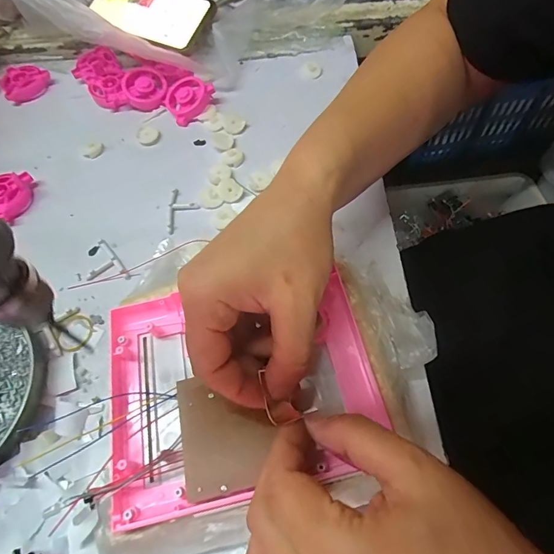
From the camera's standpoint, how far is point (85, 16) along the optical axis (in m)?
0.38

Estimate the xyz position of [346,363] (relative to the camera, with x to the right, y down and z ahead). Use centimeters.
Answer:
(4.4, 5.4, 25.8)

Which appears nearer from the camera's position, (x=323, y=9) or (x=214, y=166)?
(x=214, y=166)

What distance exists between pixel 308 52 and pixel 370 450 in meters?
0.44

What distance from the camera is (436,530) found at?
6.10 inches

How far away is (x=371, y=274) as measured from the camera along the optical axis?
325 mm

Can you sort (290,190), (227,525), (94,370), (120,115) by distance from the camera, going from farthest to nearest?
(120,115) > (94,370) > (227,525) > (290,190)

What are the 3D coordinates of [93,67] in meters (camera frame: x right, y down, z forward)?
(-0.213, -0.244, 0.441)

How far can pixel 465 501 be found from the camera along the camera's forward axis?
166 millimetres

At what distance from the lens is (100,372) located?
30.6 centimetres

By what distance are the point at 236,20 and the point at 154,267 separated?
0.33 metres

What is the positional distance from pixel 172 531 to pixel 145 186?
0.28 meters

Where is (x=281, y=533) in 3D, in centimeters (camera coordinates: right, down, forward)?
(0.2, 10.7, 17.4)

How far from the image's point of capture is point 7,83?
0.44 meters

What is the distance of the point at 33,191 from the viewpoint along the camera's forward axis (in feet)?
1.28

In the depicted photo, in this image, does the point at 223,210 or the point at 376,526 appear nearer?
the point at 376,526

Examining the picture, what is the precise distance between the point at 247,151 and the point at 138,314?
0.20 metres

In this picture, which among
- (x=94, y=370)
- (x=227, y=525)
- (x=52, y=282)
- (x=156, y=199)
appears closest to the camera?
(x=227, y=525)

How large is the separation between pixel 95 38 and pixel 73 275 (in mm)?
245

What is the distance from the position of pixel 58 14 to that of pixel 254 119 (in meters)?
0.22

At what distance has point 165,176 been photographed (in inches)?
15.11

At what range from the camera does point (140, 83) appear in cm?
42.1

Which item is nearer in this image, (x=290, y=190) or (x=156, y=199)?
(x=290, y=190)
